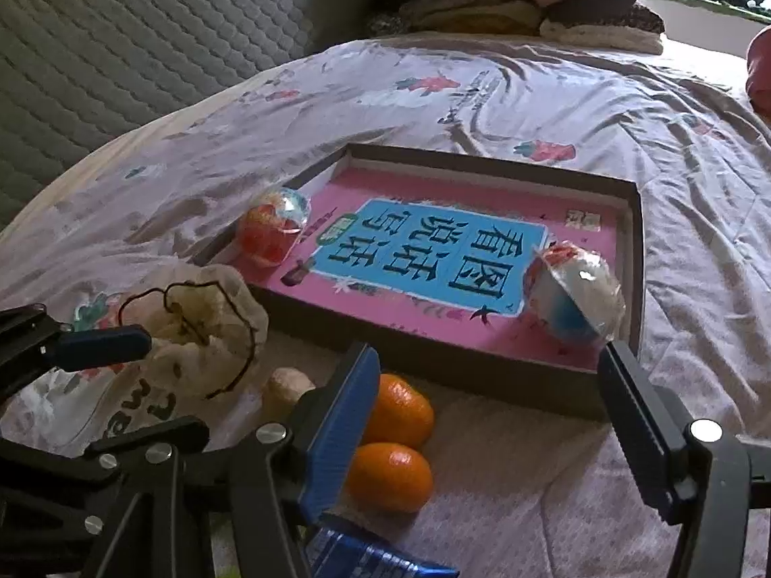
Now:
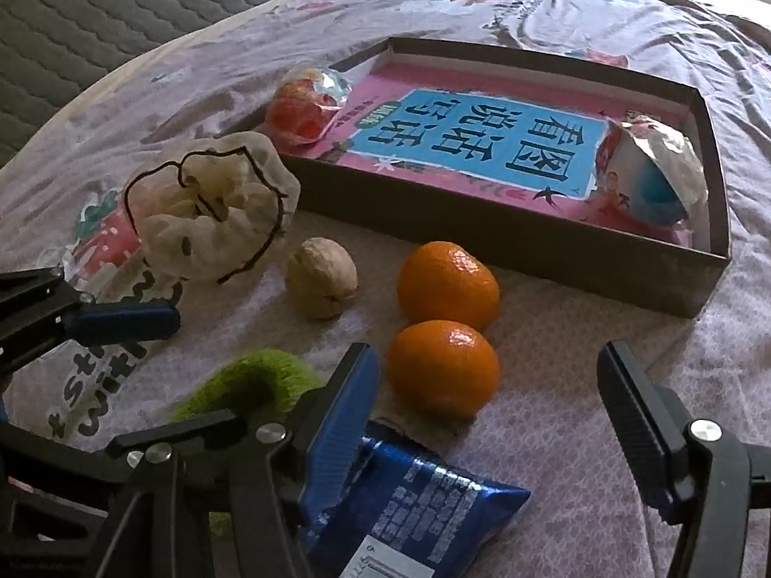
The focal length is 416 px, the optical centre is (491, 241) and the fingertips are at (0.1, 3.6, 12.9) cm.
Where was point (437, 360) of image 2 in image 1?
[382, 473]
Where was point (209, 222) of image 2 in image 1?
[194, 348]
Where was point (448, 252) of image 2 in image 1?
[388, 388]
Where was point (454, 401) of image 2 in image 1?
[398, 503]
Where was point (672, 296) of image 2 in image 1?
[588, 406]
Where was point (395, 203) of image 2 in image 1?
[348, 332]
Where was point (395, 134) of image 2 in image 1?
[351, 252]
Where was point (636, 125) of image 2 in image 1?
[556, 253]
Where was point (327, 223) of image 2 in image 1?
[292, 344]
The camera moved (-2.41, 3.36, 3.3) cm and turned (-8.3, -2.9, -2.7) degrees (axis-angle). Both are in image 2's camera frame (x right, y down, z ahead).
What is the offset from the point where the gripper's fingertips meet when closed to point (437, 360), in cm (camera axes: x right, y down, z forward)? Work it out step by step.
Same point in image 1: (382, 473)
Lens distortion: too large to triangulate
Depth by eye: about 12.7 cm
Right of the camera = (x - centre x) * depth / focal length = (437 - 491) * 12.7 / 416 = -1.6 cm
Down from the camera = (y - centre y) * depth / focal length = (360 - 241) * 12.7 / 416 = 3.6 cm
From the fingertips = (right, down, depth) - fingertips = (-1.6, 3.6, 12.7) - (0.1, 3.6, 12.9) = (-1.7, 0.0, -0.2) cm
Between the fingers? yes
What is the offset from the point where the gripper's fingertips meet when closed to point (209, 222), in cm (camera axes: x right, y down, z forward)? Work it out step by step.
Same point in image 1: (194, 348)
Lens distortion: too large to triangulate
Depth by eye: about 16.4 cm
Right of the camera: about -13.4 cm
Down from the camera: about -0.9 cm
From the fingertips = (right, down, depth) - fingertips = (-13.4, -0.9, 16.4) - (0.1, 3.6, 12.9) = (-13.5, -4.5, 3.5) cm
Between the fingers? no
